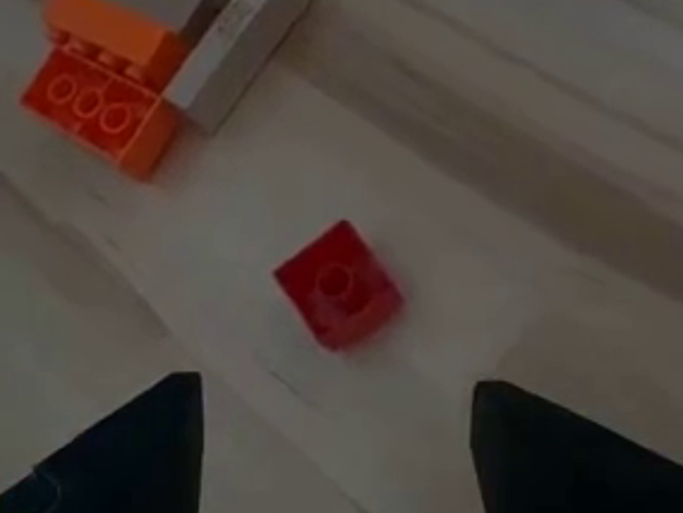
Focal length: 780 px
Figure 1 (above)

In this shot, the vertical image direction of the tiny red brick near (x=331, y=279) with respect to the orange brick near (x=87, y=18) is down.
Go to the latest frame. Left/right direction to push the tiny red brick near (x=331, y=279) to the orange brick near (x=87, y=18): left.
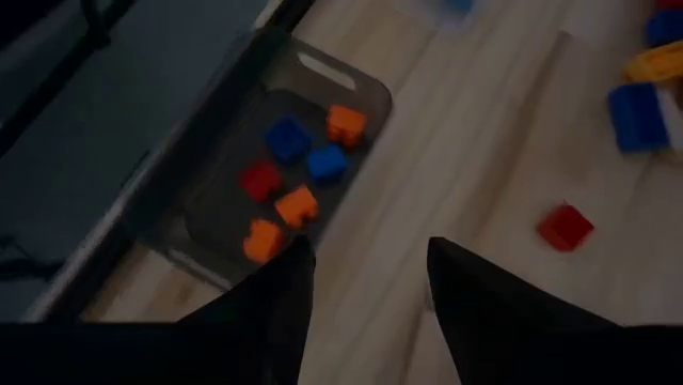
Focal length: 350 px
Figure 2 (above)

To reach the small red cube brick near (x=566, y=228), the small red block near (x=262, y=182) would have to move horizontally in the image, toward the right.
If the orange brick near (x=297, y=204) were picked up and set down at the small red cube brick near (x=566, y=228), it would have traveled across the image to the right.
